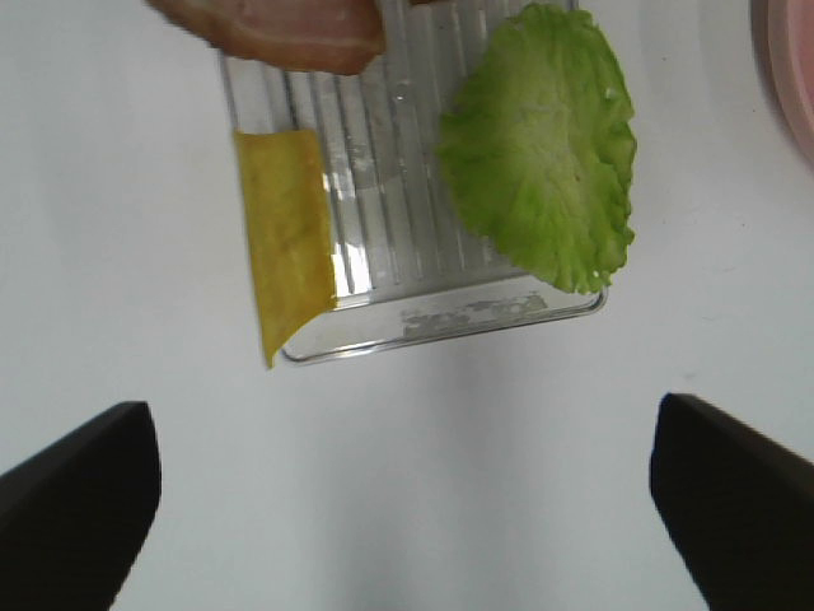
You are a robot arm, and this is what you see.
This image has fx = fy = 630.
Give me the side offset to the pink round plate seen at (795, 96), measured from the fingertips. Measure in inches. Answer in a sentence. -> Compared with the fingertips, the pink round plate seen at (795, 96) sits off to the side by 6.4 in right.
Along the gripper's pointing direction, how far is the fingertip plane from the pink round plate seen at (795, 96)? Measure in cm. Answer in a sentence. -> For the fingertips to be even with the pink round plate seen at (795, 96), the arm must advance 16.4 cm.
